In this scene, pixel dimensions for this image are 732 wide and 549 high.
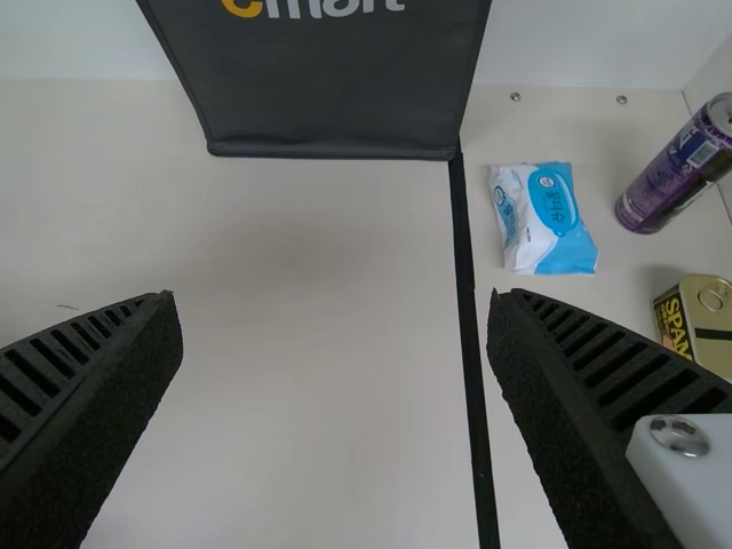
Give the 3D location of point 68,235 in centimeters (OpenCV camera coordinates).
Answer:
(-32.7, -4.3, 48.7)

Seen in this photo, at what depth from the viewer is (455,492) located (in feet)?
1.274

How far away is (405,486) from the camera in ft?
1.277

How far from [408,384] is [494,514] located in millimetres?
130

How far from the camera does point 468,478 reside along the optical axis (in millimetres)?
393

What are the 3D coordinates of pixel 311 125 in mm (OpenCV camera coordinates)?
(-61, -165, 497)

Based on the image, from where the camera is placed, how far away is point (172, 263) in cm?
47.4

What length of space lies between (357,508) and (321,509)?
30mm

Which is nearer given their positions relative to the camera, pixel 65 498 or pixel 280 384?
pixel 65 498

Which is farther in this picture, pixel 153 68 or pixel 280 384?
pixel 153 68

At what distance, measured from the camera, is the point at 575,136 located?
561mm

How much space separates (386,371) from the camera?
43.1 centimetres

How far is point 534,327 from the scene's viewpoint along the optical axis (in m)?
0.094

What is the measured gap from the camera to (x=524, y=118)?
1.875 feet

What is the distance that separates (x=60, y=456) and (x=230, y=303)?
40.1cm

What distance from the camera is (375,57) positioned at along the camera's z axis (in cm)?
41.4

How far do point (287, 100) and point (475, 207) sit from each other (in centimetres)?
23.5

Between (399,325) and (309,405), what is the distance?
0.382 feet

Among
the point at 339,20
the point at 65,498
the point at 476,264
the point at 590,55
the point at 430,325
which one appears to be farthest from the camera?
the point at 590,55

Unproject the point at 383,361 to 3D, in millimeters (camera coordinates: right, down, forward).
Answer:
(16, 85, 435)

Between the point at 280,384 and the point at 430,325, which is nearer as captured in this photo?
the point at 280,384

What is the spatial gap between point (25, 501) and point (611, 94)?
0.705 metres

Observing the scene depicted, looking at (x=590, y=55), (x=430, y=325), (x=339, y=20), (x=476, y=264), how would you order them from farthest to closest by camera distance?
(x=590, y=55), (x=476, y=264), (x=430, y=325), (x=339, y=20)
